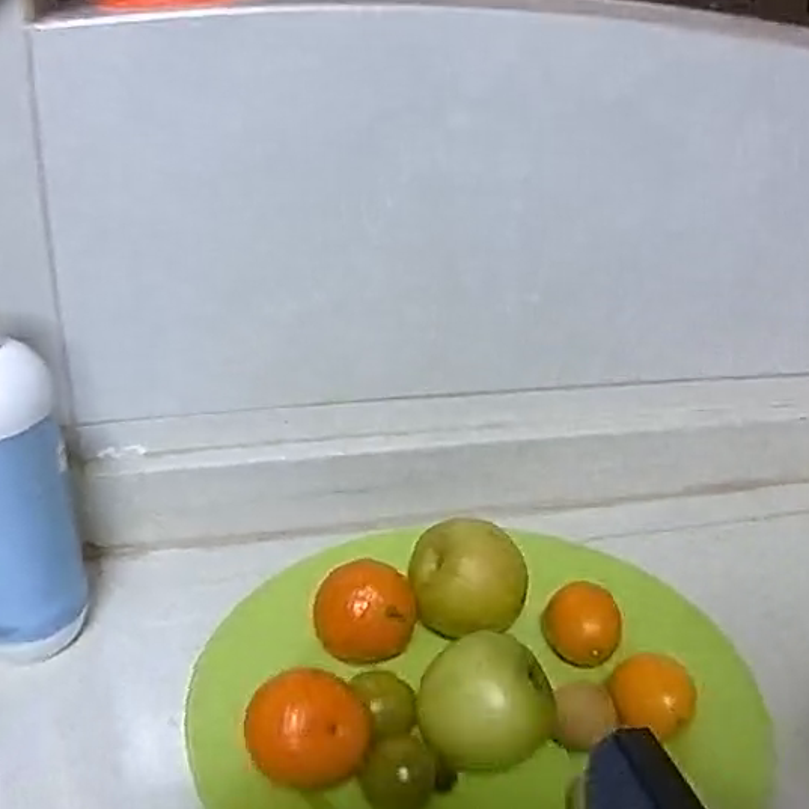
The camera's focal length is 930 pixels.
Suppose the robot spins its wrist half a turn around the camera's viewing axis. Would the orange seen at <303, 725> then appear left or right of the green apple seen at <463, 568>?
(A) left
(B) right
B
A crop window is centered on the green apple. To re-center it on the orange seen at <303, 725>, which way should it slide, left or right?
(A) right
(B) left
B
